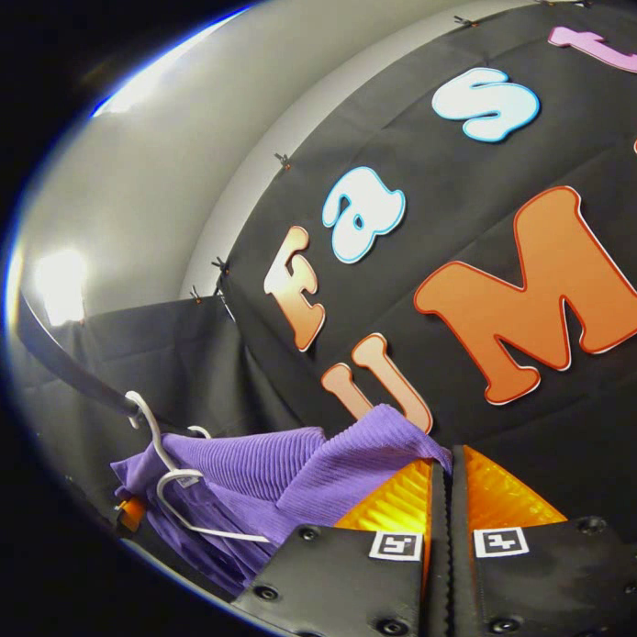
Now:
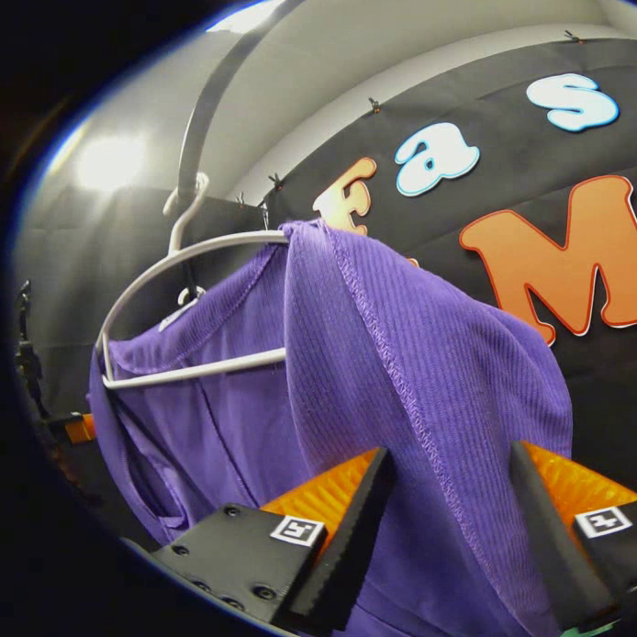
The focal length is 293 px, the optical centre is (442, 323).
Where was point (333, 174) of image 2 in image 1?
[271, 250]
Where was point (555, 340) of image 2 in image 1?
[541, 381]
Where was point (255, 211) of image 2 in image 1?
[213, 301]
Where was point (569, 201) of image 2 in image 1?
[515, 233]
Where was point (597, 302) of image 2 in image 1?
[572, 334]
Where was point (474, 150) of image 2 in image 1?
[399, 195]
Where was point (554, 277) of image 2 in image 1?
[522, 321]
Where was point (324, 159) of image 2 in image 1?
[256, 233]
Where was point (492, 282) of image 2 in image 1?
[461, 341]
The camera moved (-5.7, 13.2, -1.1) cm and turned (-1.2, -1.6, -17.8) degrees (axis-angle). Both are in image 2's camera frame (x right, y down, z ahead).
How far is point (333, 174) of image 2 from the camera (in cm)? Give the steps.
Same point in image 1: (271, 250)
Lens distortion: too large to triangulate
Estimated depth: about 83.3 cm
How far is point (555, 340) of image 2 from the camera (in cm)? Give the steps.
Same point in image 1: (541, 381)
Lens distortion: too large to triangulate
Estimated depth: about 55.1 cm
